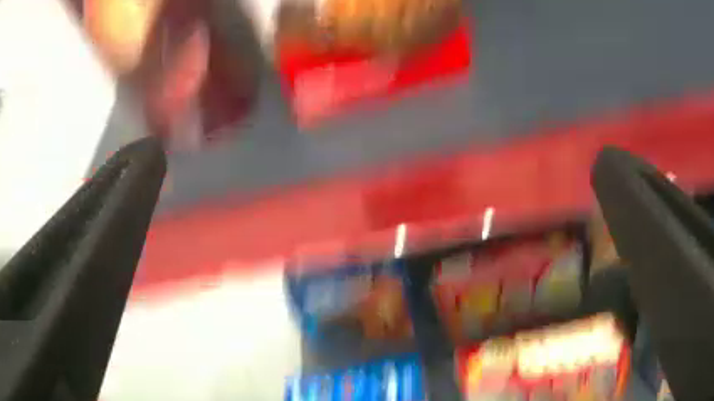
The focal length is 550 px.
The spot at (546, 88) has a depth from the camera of 27.1cm.
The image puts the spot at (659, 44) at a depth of 27.4cm.
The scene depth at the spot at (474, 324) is 61.3cm.
